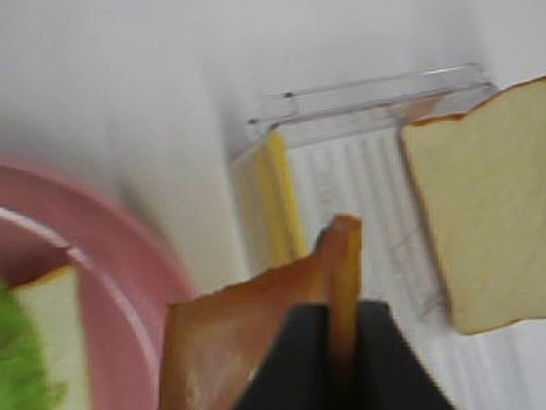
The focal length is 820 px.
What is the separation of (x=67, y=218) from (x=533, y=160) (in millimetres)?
194

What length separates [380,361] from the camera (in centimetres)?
9.8

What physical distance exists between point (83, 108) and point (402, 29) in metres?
0.178

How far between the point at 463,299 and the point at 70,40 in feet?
0.710

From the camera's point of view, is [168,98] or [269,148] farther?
[168,98]

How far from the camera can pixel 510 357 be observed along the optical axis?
42.8 centimetres

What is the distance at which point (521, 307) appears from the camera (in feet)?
1.210

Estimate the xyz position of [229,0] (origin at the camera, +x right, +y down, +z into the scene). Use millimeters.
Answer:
(-20, -95, 379)

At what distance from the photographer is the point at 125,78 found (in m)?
0.350

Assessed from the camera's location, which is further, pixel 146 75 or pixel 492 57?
pixel 492 57

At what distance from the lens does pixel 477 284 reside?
38.8 cm

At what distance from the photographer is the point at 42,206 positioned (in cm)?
30.6

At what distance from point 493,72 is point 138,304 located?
247 millimetres

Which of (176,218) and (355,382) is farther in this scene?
(176,218)

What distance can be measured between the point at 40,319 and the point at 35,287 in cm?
1.1

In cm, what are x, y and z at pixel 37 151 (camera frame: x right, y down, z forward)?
(-9.2, -2.1, 32.8)

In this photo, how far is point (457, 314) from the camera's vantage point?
0.402 metres

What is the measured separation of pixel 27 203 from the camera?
30.5 centimetres

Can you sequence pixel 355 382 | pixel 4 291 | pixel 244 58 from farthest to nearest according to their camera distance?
pixel 244 58
pixel 4 291
pixel 355 382

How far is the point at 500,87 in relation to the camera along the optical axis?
455mm

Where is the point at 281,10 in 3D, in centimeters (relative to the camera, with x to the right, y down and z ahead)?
(0.4, -9.4, 39.2)

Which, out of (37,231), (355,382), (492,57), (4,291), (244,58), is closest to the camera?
(355,382)

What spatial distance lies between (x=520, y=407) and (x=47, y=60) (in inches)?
11.30
